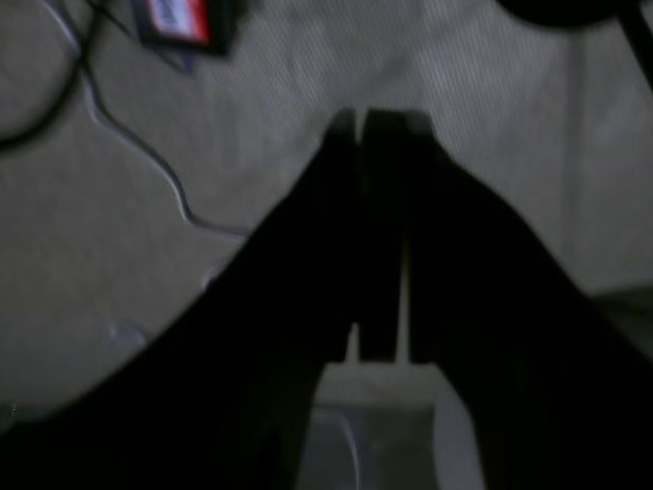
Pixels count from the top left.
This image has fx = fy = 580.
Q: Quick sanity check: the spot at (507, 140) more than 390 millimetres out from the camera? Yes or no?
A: yes
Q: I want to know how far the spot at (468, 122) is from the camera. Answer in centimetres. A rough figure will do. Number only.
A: 68
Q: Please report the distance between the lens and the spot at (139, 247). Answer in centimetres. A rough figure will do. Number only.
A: 96
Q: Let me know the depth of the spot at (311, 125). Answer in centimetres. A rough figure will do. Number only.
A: 71
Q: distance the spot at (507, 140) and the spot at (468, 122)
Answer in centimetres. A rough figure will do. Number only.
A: 6
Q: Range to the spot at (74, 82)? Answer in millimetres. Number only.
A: 703
